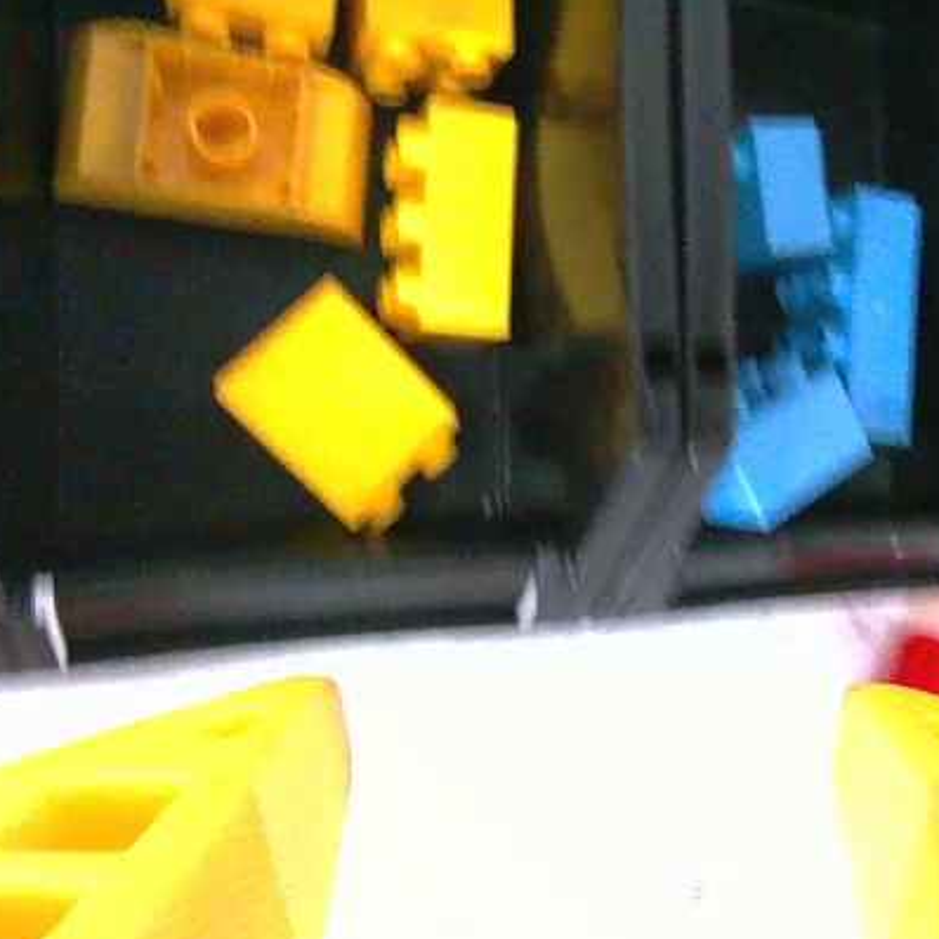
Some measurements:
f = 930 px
How far in front of the end effector tip, along its axis, is the containers at column 647, row 470? No need to be exact.
approx. 8 cm
How far should the hand move laterally to line up with the containers at column 647, row 470? No need to be exact.
1 cm right
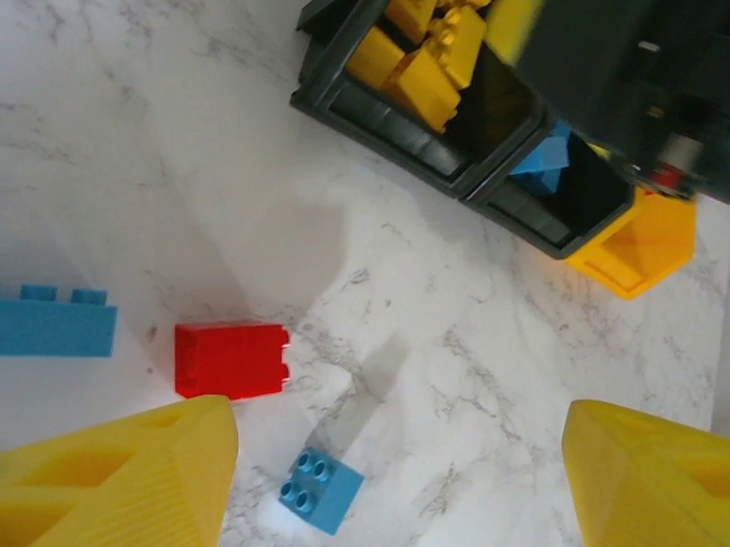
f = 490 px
How far in front of the end effector tip, along its axis, is the long blue brick at column 56, row 324? No need to be exact.
approx. 6 cm
How far should the hand move laterally to line up with the small blue brick at column 322, row 491? No need to be exact.
4 cm left
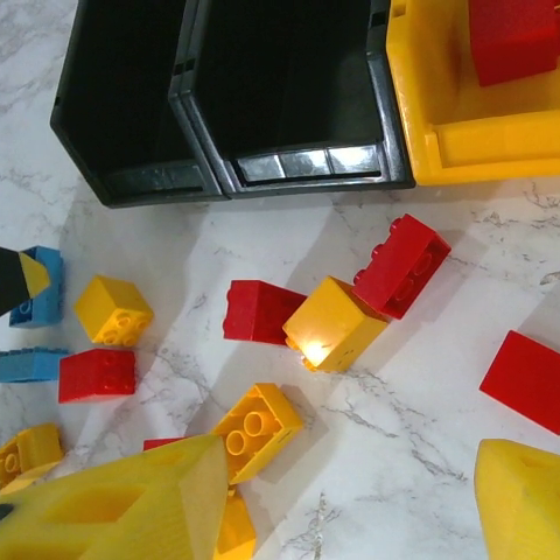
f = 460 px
How far in front of the end effector tip, along its axis, is the loose red brick at column 538, row 380? No need to be exact.
approx. 10 cm
How far should the hand move laterally to line up with the loose red brick at column 538, row 380? No need to be exact.
8 cm right
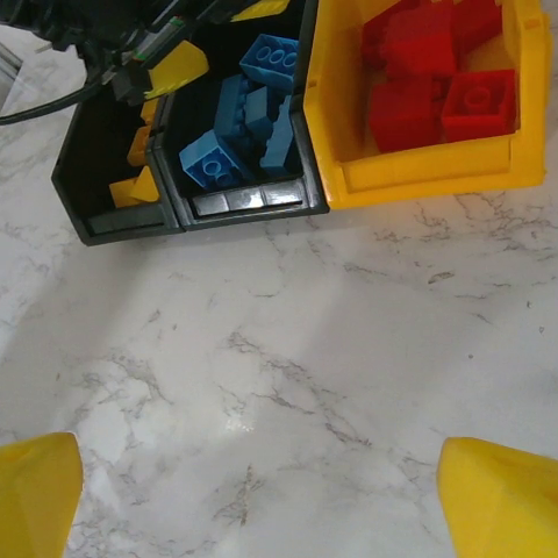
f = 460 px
How far in front of the end effector tip, along its axis, is the yellow legos at column 141, row 185? No need to be exact.
approx. 33 cm
How far should the hand move laterally to line up with the yellow legos at column 141, row 185? No need to be exact.
11 cm left
